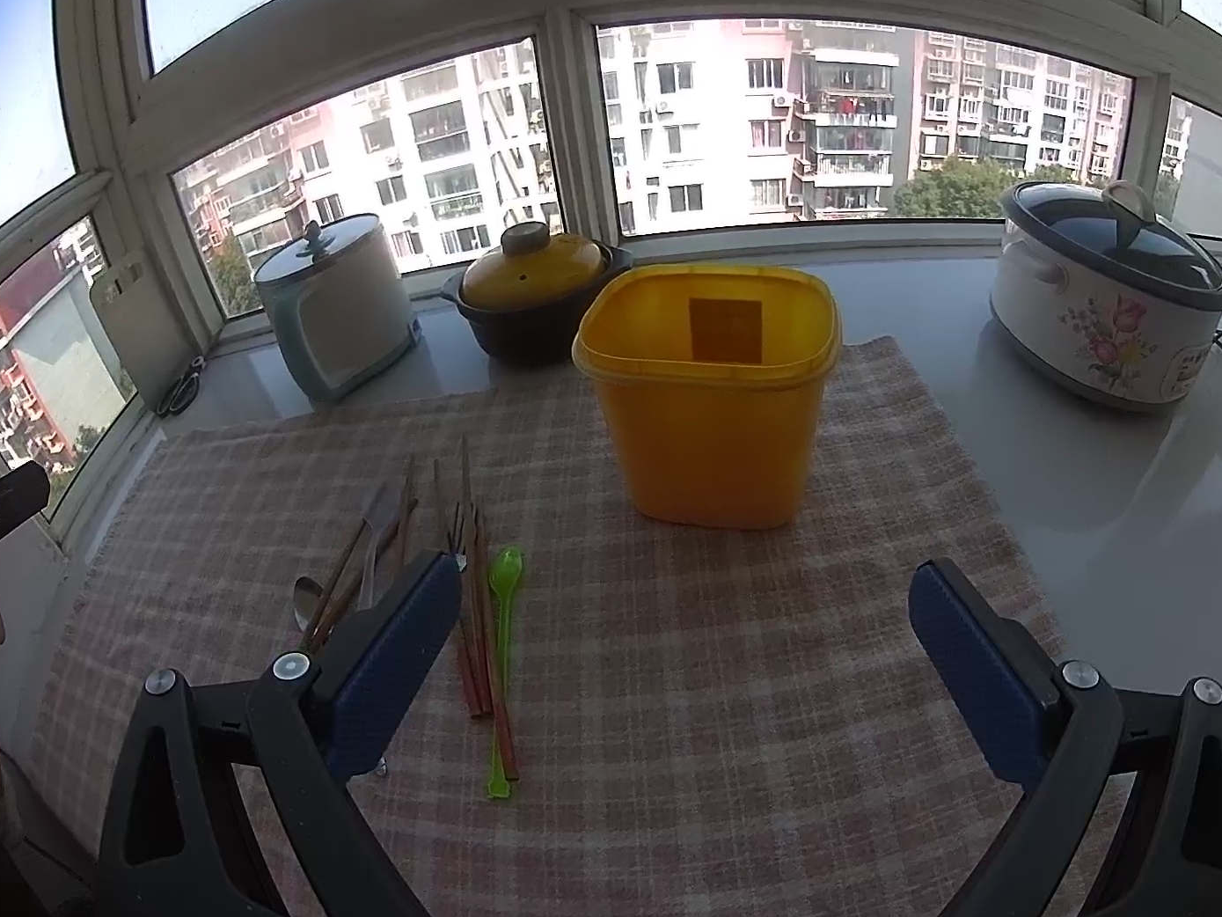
Q: To bring the container near (713, 419) to the cooker, is the motion to the right or to the left in the image?
A: right
Q: Is the width of the container near (713, 419) greater than 0.19 m?
A: no
